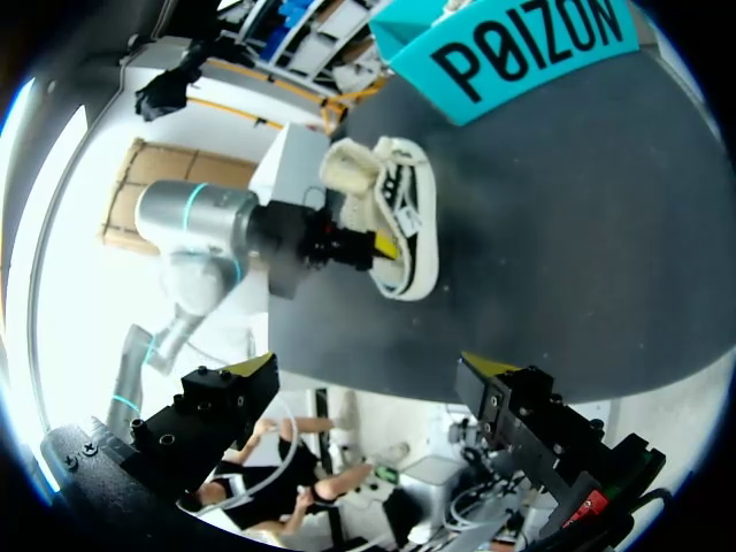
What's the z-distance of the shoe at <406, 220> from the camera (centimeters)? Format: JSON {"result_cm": 29.9}
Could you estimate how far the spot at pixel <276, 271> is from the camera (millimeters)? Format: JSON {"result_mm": 258}
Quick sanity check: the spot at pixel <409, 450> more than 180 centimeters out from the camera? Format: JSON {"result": false}
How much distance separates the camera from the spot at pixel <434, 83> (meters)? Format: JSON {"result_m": 0.233}
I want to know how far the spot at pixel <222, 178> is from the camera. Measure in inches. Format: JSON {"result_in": 55.7}
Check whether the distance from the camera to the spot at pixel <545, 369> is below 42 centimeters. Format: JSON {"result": true}
